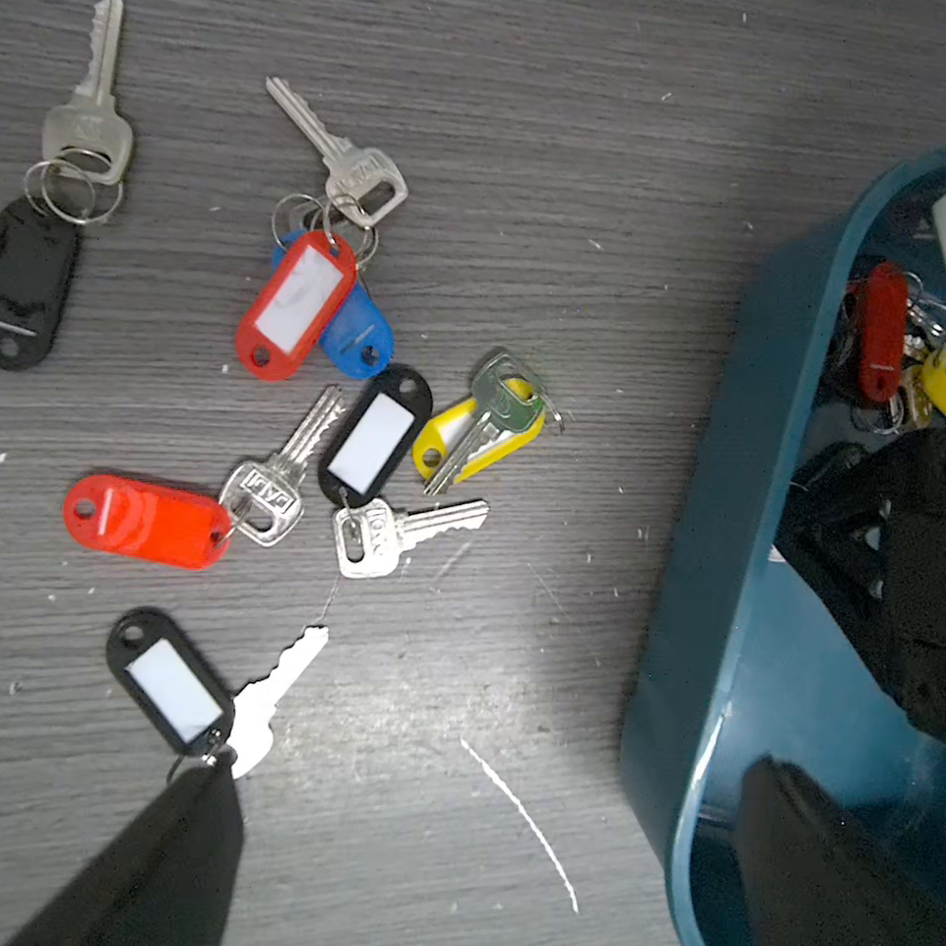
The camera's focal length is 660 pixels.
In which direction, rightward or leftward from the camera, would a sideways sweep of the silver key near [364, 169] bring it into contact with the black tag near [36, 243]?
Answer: leftward
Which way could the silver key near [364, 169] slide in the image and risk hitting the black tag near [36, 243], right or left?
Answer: left
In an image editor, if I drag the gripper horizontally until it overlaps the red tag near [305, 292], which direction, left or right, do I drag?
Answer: left
